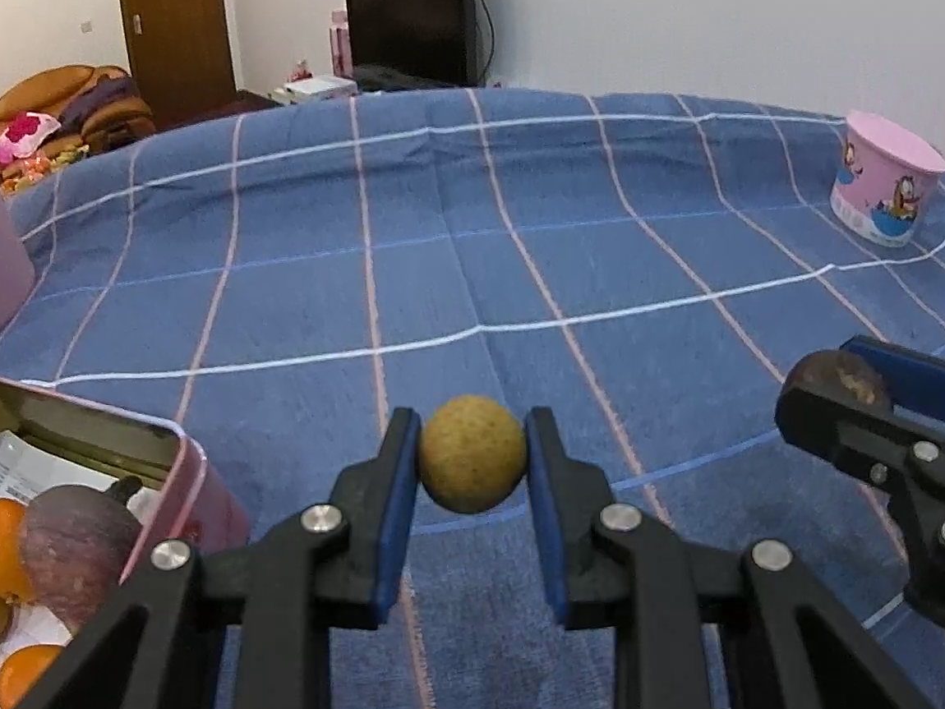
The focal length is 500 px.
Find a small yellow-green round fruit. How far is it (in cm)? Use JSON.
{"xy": [474, 444], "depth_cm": 10.4}
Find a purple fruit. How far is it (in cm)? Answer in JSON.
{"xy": [76, 533], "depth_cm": 9.6}
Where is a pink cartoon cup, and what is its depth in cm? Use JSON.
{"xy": [889, 170], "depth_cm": 27.5}
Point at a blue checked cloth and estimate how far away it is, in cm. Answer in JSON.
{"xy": [278, 278], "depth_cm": 27.3}
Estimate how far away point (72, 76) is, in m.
2.44
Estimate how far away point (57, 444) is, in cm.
16.2
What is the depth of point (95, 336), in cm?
22.9
